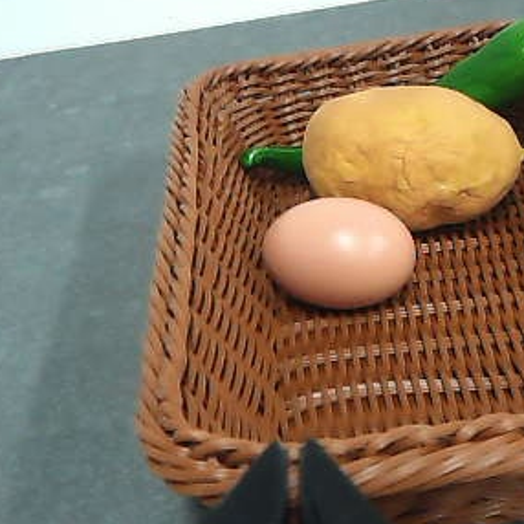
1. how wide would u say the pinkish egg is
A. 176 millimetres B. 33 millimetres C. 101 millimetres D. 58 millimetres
D. 58 millimetres
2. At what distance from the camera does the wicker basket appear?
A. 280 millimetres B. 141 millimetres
A. 280 millimetres
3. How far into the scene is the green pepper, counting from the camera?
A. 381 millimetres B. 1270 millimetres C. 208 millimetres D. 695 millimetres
A. 381 millimetres
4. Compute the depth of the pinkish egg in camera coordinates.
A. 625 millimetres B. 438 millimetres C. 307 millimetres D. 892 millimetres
C. 307 millimetres
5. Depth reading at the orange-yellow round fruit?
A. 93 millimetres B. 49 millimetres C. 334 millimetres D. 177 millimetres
C. 334 millimetres
